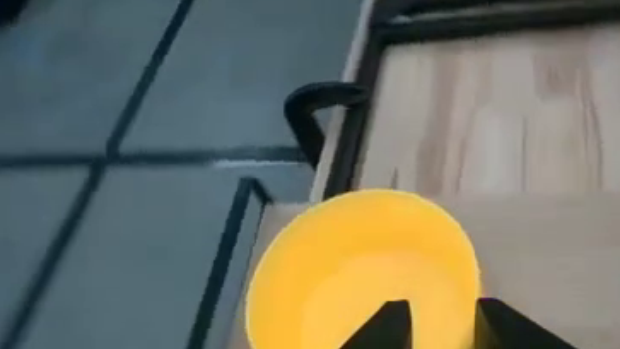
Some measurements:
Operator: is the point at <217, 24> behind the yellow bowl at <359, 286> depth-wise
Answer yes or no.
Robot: yes
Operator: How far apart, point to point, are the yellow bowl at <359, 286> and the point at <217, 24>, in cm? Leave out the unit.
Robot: 228.2
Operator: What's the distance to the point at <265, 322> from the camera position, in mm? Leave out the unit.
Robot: 280
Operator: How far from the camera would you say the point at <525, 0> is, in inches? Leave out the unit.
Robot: 24.8
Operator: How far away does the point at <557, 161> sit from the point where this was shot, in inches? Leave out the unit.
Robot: 19.5
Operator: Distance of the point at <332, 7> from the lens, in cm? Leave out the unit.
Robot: 222.7
